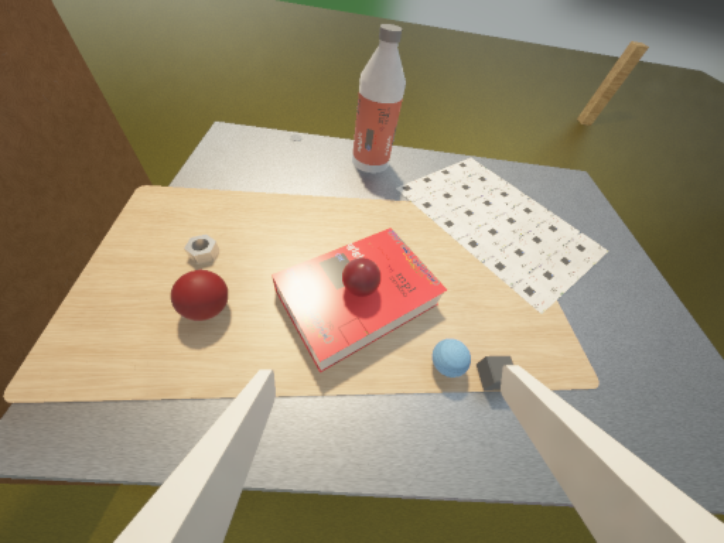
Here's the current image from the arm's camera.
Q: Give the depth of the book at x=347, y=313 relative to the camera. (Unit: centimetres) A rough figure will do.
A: 31
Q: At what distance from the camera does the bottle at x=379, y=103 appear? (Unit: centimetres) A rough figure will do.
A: 44
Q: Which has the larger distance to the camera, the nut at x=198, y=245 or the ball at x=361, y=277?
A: nut
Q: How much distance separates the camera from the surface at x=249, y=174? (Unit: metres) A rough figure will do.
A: 0.49
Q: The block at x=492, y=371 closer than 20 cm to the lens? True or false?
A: False.
